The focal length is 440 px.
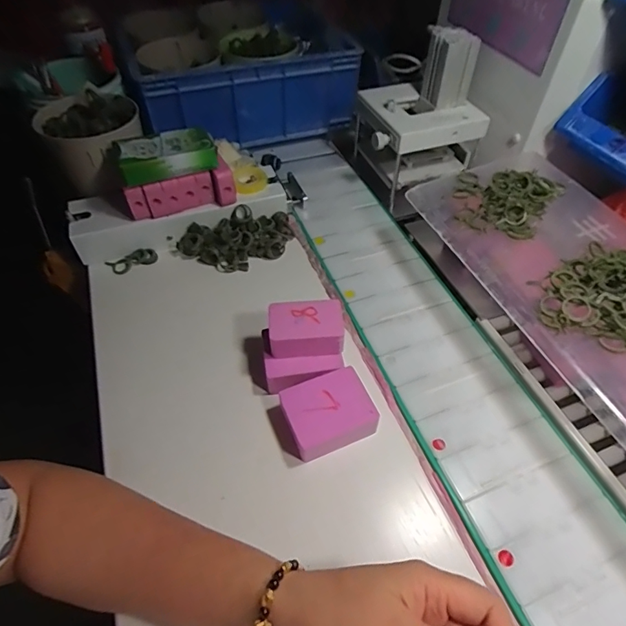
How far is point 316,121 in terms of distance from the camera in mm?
708

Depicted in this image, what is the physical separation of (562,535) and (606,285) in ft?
0.66

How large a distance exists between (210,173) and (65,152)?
0.546 feet

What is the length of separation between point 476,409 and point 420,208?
8.27 inches

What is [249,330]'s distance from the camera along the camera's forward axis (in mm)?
468

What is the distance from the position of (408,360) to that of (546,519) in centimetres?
17.5

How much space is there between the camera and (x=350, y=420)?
0.37 m

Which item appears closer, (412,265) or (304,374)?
(304,374)

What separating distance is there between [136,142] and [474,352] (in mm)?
424

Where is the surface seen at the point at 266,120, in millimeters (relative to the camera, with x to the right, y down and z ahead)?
(-71, -294, 679)

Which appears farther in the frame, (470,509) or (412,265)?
(412,265)

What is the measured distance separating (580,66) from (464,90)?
134 mm

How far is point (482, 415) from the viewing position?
39.5 cm

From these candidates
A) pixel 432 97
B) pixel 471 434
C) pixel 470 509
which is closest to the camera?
pixel 470 509

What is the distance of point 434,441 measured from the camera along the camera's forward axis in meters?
0.38

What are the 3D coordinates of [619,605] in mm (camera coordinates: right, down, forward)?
(216, 206, 300)

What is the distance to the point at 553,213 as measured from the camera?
1.397ft

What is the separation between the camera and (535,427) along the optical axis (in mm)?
389

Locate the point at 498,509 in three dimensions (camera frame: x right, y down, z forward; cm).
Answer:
(14.8, 15.7, 34.4)

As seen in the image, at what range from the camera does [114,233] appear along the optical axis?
50.9cm

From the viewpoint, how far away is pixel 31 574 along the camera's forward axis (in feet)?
0.95

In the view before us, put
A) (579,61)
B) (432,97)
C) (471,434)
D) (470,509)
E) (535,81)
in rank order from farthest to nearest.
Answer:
1. (432,97)
2. (535,81)
3. (579,61)
4. (471,434)
5. (470,509)

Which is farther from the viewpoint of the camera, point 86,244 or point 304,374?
point 86,244
